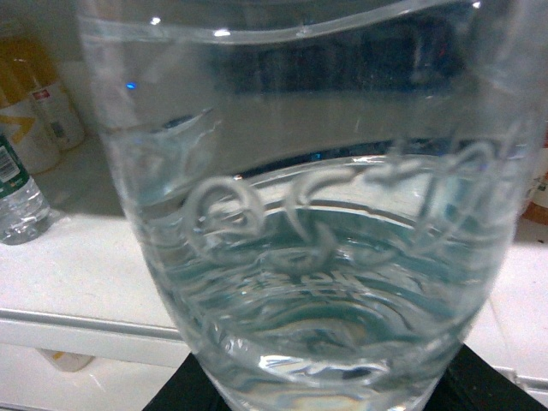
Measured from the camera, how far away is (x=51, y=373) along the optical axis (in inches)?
23.21

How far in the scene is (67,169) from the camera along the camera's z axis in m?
0.514

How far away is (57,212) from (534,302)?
530 mm

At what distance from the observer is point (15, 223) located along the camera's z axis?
14.32 inches

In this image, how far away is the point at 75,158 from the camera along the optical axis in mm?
538

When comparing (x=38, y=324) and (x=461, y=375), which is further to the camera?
(x=38, y=324)

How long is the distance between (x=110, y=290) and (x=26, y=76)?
344 millimetres

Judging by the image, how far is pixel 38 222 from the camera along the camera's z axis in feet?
1.239

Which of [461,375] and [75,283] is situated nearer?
[461,375]

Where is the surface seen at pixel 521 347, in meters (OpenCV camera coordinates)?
(0.193, 0.107, 0.271)

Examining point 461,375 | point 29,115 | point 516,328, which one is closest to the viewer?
point 461,375

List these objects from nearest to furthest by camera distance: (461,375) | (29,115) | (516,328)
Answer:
(461,375) < (516,328) < (29,115)

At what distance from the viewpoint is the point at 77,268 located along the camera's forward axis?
0.355 meters

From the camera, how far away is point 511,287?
313mm

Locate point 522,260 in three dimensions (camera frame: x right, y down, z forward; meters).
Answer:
(0.241, 0.047, 0.336)

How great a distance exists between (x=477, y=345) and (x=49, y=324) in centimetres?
36.3

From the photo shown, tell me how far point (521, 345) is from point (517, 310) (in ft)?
0.112

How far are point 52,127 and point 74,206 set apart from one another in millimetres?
154

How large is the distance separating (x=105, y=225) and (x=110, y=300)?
121mm

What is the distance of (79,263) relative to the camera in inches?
14.26

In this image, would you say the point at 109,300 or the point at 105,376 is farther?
the point at 105,376

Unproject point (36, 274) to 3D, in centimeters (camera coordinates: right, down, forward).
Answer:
(-25.1, 6.3, 35.3)

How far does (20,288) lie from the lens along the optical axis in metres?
0.339
